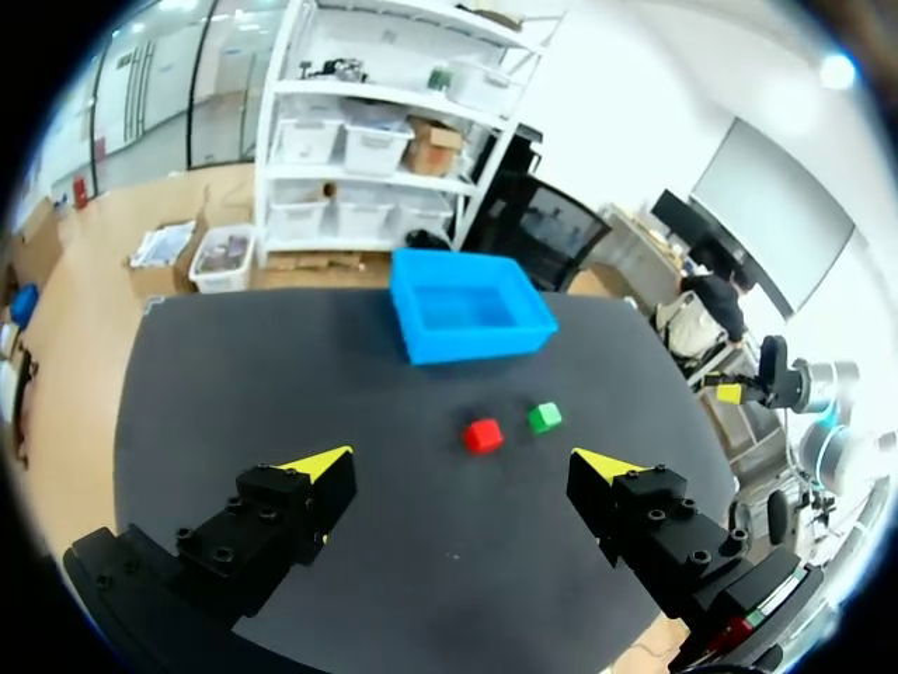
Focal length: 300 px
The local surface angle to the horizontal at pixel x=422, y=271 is 86°.
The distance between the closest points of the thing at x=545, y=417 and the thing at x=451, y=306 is 90 mm.
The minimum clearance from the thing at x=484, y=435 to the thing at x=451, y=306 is 96 mm.
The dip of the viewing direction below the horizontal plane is 45°.
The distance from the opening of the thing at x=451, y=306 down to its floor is 68 mm.
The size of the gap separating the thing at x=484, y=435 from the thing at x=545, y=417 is 72 mm.
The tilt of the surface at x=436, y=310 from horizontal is 2°.
